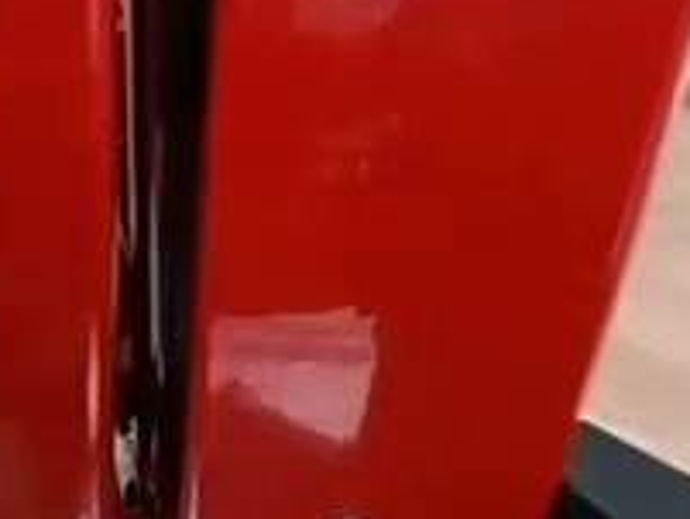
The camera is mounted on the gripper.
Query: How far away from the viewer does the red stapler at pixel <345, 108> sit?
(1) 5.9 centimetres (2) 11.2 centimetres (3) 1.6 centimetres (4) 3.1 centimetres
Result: (1)
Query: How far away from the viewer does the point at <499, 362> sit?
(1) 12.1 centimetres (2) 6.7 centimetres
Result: (2)
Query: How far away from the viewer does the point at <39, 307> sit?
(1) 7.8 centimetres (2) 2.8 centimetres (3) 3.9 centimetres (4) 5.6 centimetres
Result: (4)
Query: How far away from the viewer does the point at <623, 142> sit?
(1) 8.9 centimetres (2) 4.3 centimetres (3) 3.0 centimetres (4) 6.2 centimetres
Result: (4)
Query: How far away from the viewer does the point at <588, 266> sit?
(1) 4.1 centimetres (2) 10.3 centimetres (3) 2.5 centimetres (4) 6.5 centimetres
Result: (4)
